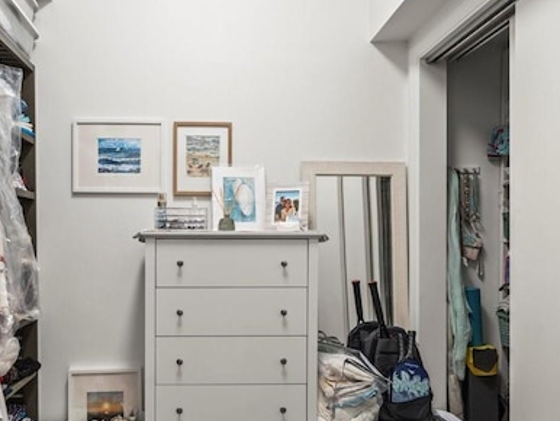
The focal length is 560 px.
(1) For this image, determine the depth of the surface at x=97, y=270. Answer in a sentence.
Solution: The camera sees the surface at x=97, y=270 at a depth of 2981 millimetres.
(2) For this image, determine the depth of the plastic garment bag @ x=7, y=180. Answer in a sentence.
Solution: The camera sees the plastic garment bag @ x=7, y=180 at a depth of 2337 millimetres.
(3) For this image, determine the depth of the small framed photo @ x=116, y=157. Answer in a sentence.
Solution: The camera sees the small framed photo @ x=116, y=157 at a depth of 2967 millimetres.
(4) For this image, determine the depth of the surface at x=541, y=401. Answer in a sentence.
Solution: The camera sees the surface at x=541, y=401 at a depth of 2123 millimetres.
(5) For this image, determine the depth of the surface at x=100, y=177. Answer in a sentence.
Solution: The camera sees the surface at x=100, y=177 at a depth of 2965 millimetres.
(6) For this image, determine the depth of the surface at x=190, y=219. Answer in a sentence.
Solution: The camera sees the surface at x=190, y=219 at a depth of 2632 millimetres.
